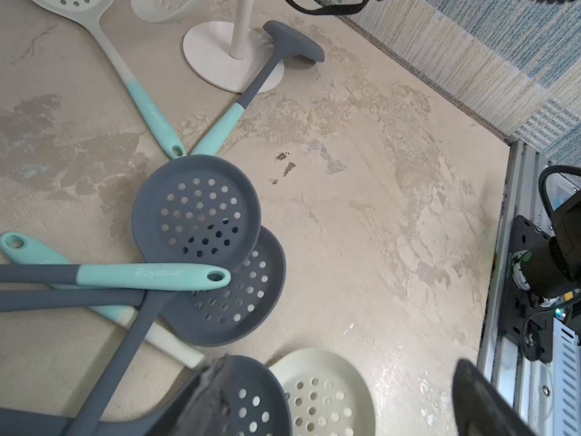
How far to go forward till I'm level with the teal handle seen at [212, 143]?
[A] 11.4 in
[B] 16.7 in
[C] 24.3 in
A
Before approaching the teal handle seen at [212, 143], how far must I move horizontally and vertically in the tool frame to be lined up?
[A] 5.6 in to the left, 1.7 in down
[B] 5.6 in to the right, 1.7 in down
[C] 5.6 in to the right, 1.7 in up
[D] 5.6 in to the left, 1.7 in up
A
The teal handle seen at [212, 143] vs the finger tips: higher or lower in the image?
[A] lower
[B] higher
B
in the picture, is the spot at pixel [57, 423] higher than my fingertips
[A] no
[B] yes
A
